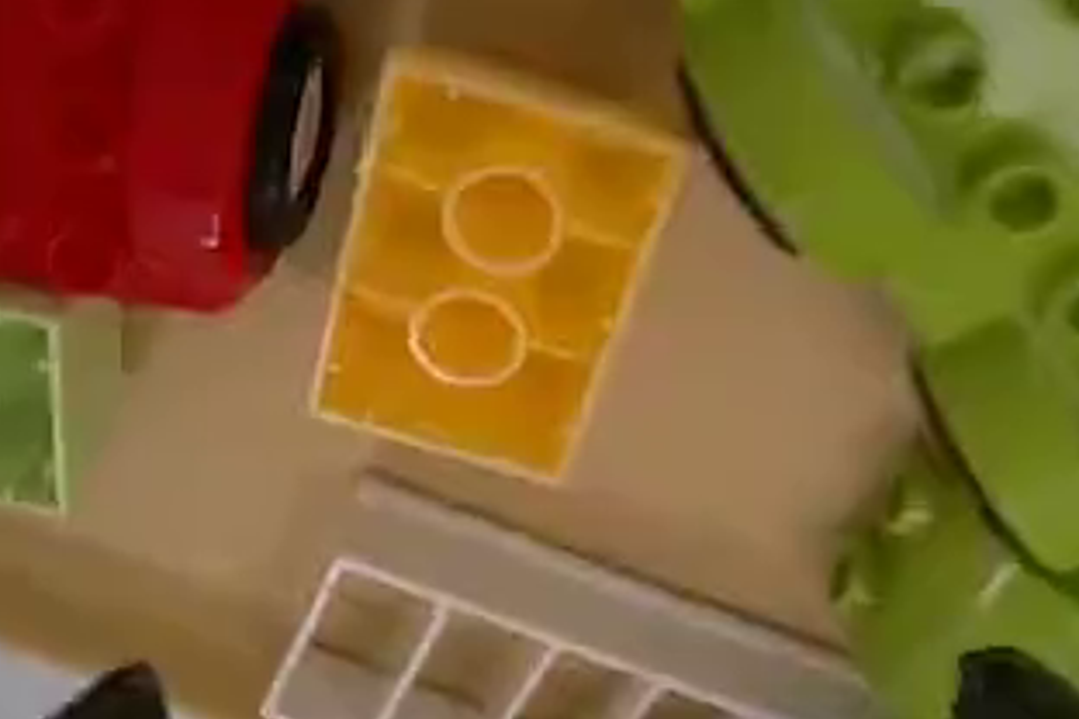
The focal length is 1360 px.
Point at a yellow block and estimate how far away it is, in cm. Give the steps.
Position in the image: (492, 233)
Endpoints: (349, 227), (624, 308)
Size in pixels = sqrt((624 - 349)^2 + (308 - 227)^2) = 287 px
Physical size: about 3.1 cm
Depth = focal length * physical size / size in pixels = 1360 * 3.1 / 287 = 14.7 cm
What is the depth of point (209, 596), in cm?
21.1
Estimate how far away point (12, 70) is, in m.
0.137
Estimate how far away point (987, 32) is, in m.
0.129
